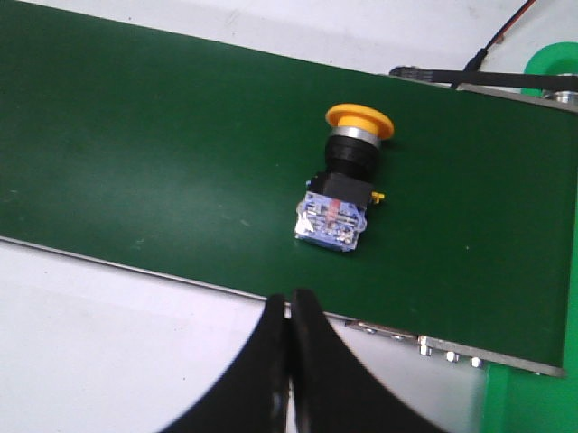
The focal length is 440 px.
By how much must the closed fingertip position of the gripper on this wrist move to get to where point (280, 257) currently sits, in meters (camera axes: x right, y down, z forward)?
(-0.006, -0.002, 0.138)

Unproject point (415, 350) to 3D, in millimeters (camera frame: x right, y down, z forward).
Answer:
(89, 100, 309)

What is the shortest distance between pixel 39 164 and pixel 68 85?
54 mm

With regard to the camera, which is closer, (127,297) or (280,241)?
(280,241)

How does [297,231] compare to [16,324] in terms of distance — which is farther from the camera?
[16,324]

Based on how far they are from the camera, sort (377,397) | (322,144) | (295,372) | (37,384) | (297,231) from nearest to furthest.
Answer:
(377,397)
(295,372)
(297,231)
(322,144)
(37,384)

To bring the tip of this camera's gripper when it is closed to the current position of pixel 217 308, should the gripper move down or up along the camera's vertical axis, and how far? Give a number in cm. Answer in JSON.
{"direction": "down", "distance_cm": 4.1}

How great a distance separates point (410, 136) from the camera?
0.892ft

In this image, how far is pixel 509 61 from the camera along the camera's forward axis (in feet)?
1.19

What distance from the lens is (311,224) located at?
0.806ft

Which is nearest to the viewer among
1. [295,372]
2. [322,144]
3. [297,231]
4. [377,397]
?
[377,397]

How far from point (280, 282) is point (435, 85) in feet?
0.51

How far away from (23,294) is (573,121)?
1.253 ft

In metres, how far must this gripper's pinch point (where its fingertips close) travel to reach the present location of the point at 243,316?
0.21

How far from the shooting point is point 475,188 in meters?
0.26

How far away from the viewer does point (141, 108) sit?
27.6cm

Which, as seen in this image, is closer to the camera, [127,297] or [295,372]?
[295,372]

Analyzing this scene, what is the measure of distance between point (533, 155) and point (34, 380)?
13.90 inches

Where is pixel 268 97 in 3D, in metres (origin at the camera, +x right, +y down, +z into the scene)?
(-0.011, -0.068, 0.278)

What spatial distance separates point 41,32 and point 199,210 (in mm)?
159

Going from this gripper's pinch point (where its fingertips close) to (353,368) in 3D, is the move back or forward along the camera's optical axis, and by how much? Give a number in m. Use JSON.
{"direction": "back", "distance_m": 0.039}

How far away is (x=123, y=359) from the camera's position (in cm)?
30.7

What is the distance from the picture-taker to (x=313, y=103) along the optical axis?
277mm

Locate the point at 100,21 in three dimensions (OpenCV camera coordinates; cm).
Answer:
(-12.0, -11.9, 29.0)

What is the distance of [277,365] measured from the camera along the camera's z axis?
0.08 meters

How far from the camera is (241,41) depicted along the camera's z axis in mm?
371

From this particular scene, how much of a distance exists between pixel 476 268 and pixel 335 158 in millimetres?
101
